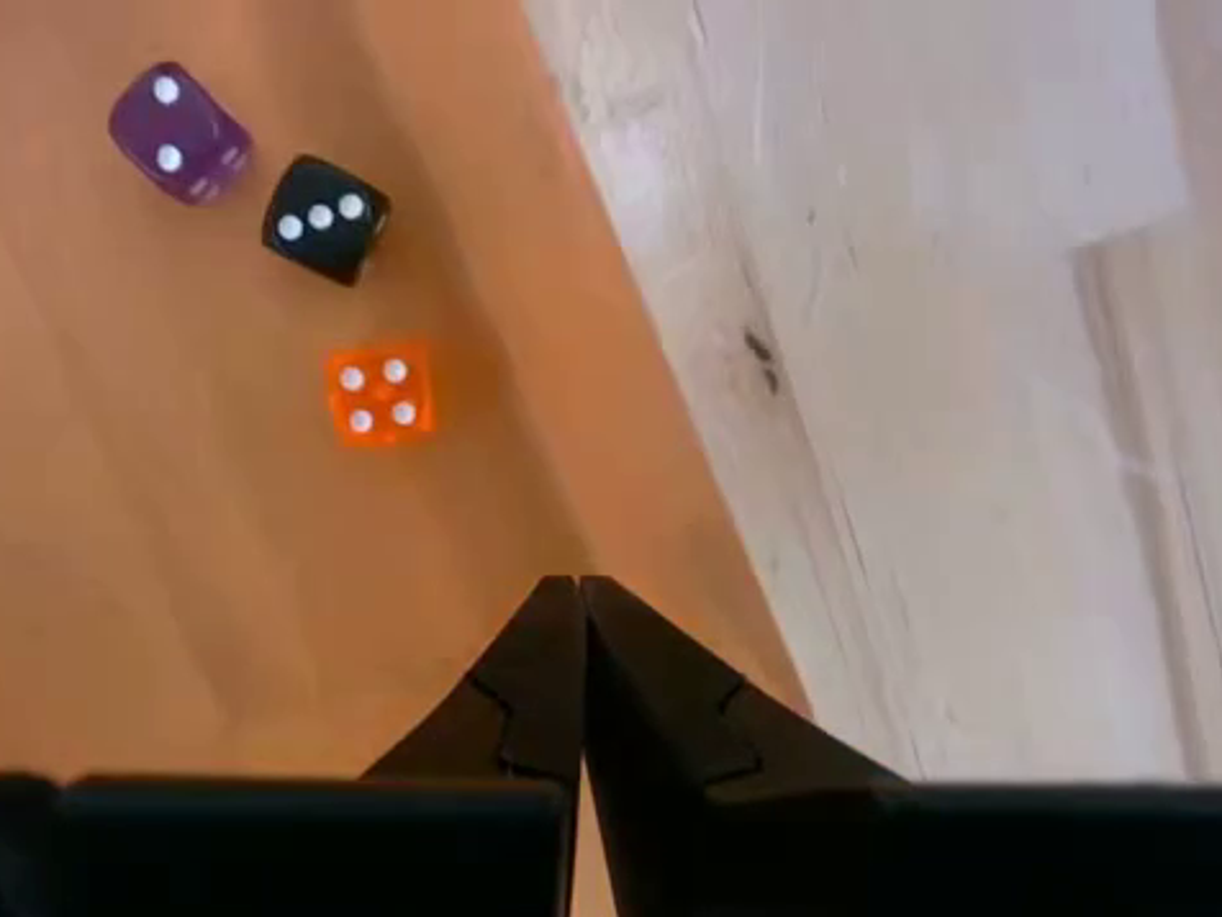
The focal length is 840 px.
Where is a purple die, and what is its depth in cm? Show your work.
Location: (175, 132)
Edges: (142, 170), (211, 101)
Size in pixels = sqrt((211 - 142)**2 + (170 - 101)**2) = 98 px
Real size ~ 1.4 cm
Distance = focal length * real size / size in pixels = 840 * 1.4 / 98 = 12.0 cm
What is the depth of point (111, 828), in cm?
3.4
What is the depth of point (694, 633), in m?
0.141
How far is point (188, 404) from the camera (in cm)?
12.9
